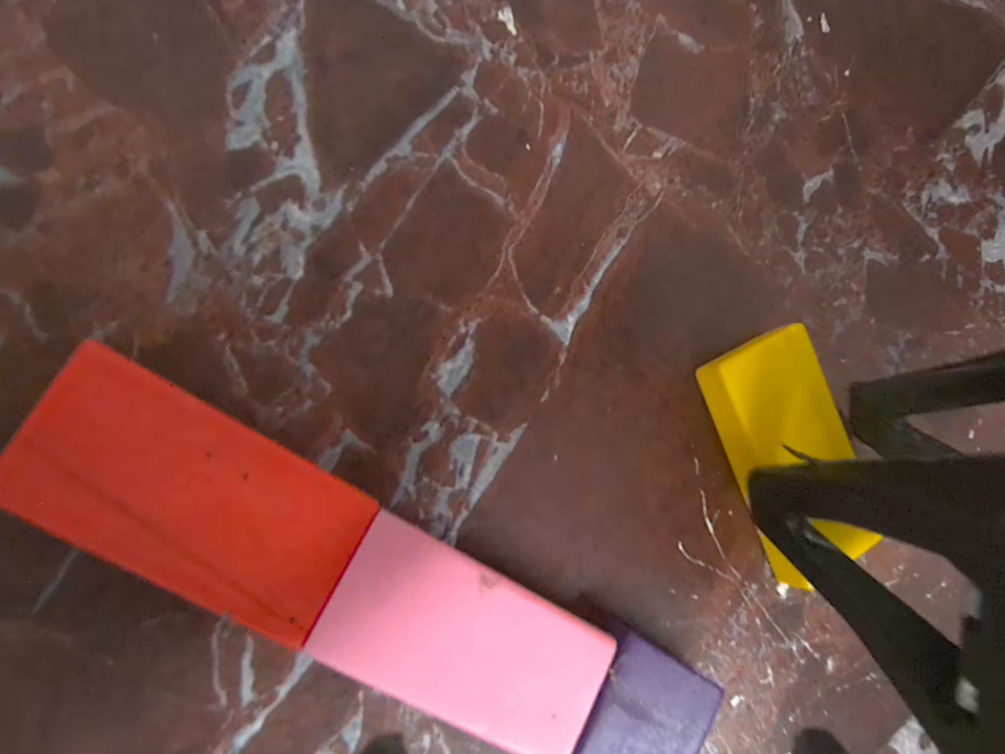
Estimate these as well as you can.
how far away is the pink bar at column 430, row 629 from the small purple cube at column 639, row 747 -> 5 cm
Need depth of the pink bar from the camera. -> Approximately 14 cm.
